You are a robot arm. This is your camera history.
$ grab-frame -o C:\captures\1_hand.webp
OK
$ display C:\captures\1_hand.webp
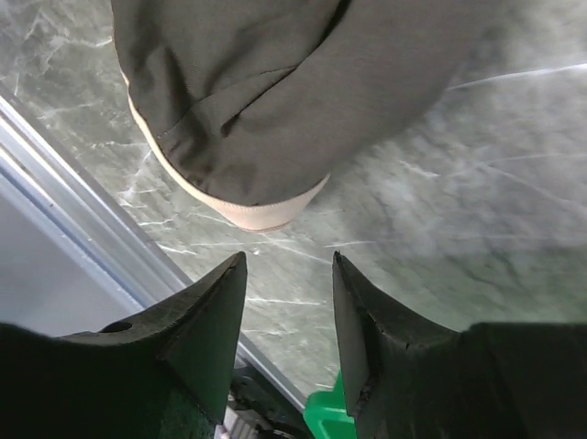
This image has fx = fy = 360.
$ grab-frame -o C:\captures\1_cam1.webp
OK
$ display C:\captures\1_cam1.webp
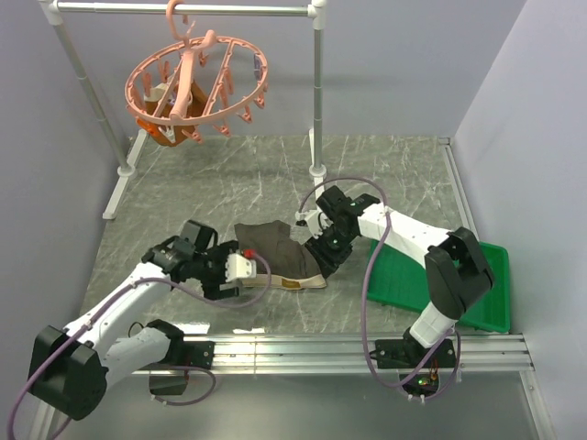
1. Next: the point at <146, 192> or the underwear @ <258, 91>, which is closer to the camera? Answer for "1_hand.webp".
The underwear @ <258, 91> sits closer.
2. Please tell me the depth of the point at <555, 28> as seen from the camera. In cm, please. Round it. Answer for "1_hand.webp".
Roughly 12 cm from the viewpoint.
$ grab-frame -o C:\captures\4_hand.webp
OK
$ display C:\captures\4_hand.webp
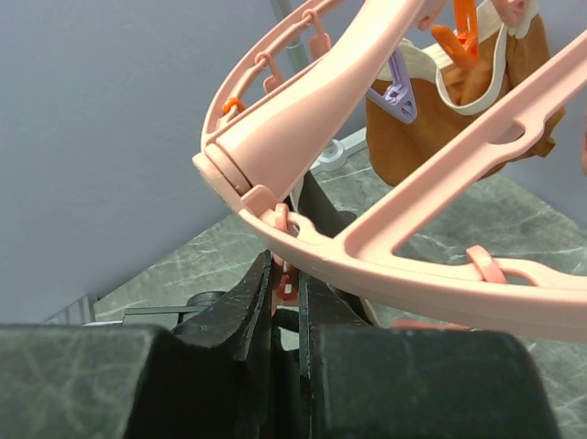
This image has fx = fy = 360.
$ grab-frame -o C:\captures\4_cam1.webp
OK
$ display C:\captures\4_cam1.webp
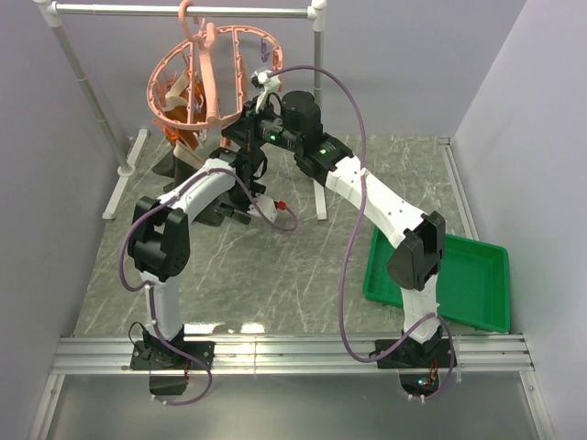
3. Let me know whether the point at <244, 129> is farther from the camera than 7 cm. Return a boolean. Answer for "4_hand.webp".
True
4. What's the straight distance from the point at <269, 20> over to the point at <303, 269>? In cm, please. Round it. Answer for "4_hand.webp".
About 52 cm apart.
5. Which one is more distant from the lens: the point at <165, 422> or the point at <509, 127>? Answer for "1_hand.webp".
I'd go with the point at <509, 127>.
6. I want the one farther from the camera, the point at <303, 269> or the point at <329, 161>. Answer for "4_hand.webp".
The point at <329, 161> is farther.
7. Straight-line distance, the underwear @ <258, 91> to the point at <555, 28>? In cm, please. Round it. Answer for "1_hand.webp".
Estimated: 10 cm.
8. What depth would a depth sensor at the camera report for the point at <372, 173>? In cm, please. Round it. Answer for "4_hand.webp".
Somewhere near 64 cm.
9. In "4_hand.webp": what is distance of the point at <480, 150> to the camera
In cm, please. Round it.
It's 10 cm away.
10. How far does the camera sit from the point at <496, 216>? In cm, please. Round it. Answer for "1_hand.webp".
That's 17 cm.
